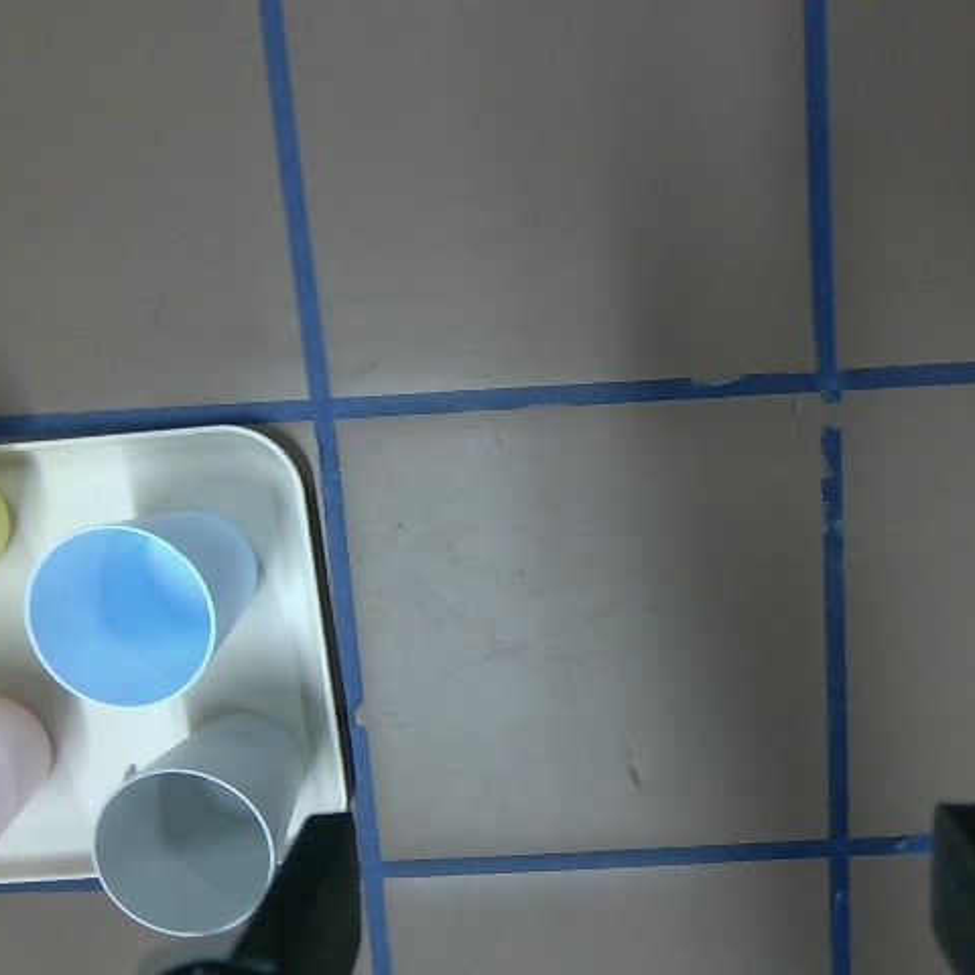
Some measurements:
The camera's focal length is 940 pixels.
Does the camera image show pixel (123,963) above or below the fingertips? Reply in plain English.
Pixel (123,963) appears below the fingertips in the camera image.
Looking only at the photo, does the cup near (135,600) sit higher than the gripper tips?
Yes.
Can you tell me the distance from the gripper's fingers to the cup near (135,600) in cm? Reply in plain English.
Distance from the claw tips to the cup near (135,600) is estimated at 35 centimetres.
